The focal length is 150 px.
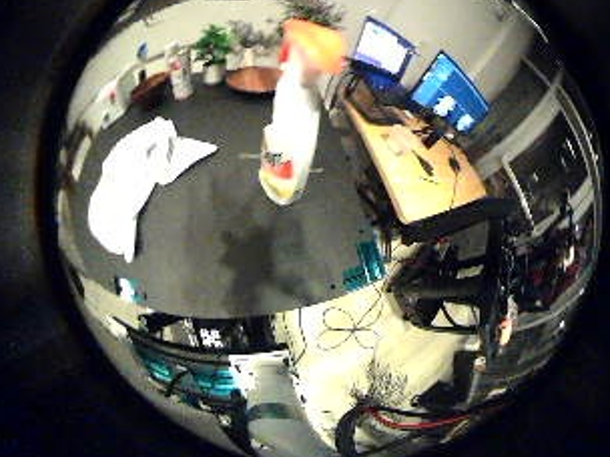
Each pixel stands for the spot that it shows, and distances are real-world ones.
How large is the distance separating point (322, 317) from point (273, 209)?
97.2 cm

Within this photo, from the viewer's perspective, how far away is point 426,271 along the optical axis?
96.3cm

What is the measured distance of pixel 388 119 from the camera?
527mm

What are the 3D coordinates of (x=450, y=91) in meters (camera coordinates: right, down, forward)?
(0.871, -0.784, 0.371)

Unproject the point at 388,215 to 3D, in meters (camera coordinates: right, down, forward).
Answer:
(0.694, -0.087, 1.146)

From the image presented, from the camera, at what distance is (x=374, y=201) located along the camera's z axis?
1236mm

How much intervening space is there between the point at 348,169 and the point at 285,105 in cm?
28.0

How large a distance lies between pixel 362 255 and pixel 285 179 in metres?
0.21

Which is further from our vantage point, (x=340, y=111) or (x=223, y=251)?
(x=340, y=111)

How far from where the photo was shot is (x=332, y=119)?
2.657 ft

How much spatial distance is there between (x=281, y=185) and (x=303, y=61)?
175 mm

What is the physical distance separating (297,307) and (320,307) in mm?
866

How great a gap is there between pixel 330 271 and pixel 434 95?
3.627ft

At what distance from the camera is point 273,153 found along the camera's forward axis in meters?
0.19

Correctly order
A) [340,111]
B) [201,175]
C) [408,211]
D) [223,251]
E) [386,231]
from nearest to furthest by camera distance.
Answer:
[223,251] < [201,175] < [408,211] < [340,111] < [386,231]

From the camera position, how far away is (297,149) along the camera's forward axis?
160 mm

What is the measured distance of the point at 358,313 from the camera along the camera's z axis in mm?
1039

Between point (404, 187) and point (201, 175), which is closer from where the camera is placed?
point (201, 175)

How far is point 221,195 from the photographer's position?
0.28m

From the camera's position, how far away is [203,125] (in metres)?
0.31

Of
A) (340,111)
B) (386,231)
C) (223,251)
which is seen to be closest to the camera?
(223,251)

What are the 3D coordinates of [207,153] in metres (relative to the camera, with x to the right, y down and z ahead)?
(-0.223, -0.151, 0.278)

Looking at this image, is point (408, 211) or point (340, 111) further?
point (340, 111)
